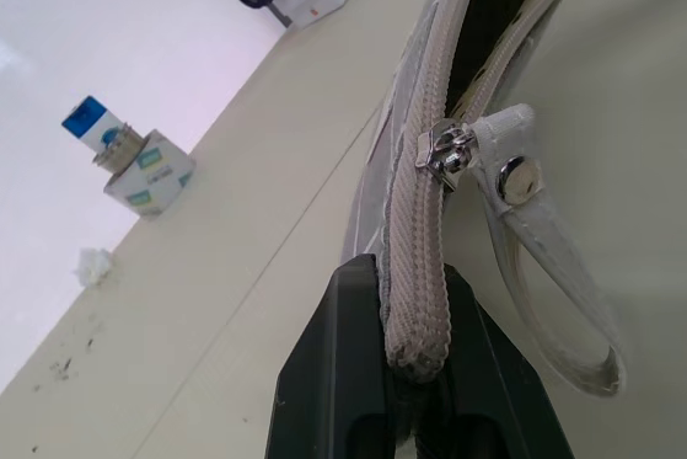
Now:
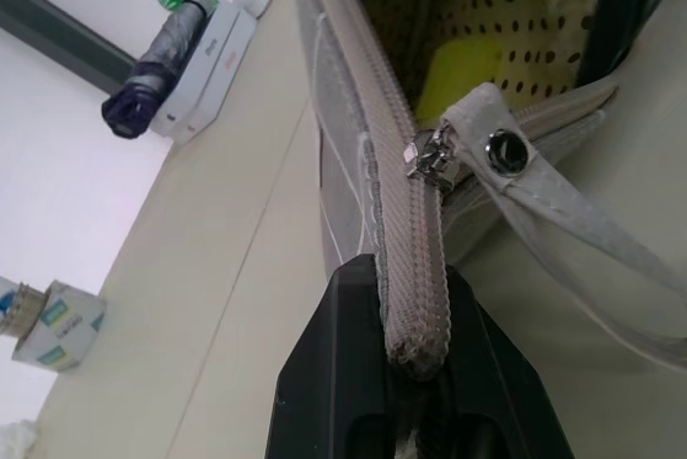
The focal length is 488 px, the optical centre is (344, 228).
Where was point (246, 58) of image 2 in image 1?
out of view
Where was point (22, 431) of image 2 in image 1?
[100, 258]
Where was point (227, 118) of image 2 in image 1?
[356, 7]
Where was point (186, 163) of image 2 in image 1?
[301, 46]
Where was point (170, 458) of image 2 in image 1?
[243, 304]
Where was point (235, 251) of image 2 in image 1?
[344, 131]
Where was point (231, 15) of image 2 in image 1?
out of view
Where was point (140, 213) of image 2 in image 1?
[243, 88]
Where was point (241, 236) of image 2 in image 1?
[353, 119]
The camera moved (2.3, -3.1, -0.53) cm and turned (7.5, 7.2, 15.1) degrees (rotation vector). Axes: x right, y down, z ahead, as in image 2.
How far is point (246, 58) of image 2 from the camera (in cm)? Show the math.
Same point in image 1: out of view, so can't triangulate
Depth by eye ~ 59.6 cm
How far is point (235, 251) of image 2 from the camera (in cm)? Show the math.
Same point in image 1: (344, 131)
Lens distortion: small
With the camera's turn undone = (344, 131) rotated by (-7.5, -7.2, -15.1) degrees = (267, 206)
Disparity in y = 206 - 251 = -45 px
Pixels from centre = 206 - 228 = -22 px
Depth = (focal length * move down - pixels from centre * move ahead) / disparity = (488 * (-3.1) - (-22) * (-0.53)) / (-45) = (-1512.8 - 11.66) / (-45) = -1524.46 / (-45) = 33.9 cm
